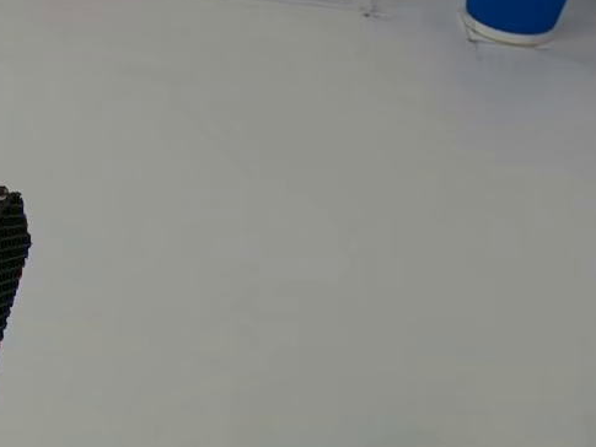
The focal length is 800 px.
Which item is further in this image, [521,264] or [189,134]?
[189,134]

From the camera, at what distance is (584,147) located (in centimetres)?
42.4

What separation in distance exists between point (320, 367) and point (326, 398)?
1.3 cm

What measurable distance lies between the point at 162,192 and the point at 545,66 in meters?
0.27

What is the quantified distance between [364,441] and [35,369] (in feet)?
0.36

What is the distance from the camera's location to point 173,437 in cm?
24.8

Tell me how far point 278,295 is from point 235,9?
0.26m

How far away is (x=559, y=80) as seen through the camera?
1.577ft

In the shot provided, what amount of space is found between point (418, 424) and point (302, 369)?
4.3 centimetres

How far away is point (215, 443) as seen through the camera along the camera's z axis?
249 millimetres

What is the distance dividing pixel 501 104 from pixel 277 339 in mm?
229

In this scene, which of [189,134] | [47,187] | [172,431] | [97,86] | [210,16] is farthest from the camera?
[210,16]

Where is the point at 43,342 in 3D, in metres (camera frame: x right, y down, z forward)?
(-0.088, 0.041, 0.272)

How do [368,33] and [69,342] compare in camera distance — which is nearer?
[69,342]

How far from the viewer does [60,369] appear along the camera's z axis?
26.4 centimetres

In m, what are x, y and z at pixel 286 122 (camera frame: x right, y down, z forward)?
(-0.006, -0.051, 0.404)

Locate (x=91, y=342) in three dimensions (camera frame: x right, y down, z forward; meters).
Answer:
(-0.072, 0.041, 0.274)

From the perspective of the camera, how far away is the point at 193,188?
35.1 cm

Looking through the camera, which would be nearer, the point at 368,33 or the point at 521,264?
the point at 521,264

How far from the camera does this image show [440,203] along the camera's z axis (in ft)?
1.20

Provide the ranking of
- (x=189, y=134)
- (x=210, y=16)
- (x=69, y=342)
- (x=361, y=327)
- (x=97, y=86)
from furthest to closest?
(x=210, y=16)
(x=97, y=86)
(x=189, y=134)
(x=361, y=327)
(x=69, y=342)

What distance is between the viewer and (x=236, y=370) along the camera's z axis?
27.4 cm

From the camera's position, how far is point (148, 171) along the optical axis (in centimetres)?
35.7
